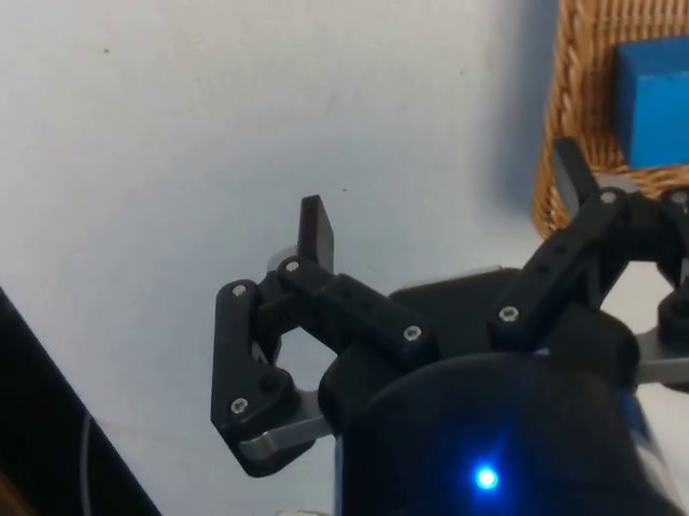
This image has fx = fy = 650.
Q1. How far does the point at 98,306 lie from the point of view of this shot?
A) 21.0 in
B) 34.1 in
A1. A) 21.0 in

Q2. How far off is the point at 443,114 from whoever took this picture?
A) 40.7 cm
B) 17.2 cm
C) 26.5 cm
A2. A) 40.7 cm

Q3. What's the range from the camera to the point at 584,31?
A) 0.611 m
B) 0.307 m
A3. B) 0.307 m

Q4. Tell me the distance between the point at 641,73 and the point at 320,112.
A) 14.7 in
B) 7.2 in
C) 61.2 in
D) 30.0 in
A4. B) 7.2 in

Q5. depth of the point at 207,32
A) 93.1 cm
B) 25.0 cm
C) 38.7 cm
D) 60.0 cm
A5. C) 38.7 cm

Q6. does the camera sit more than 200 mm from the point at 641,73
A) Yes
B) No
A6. A) Yes

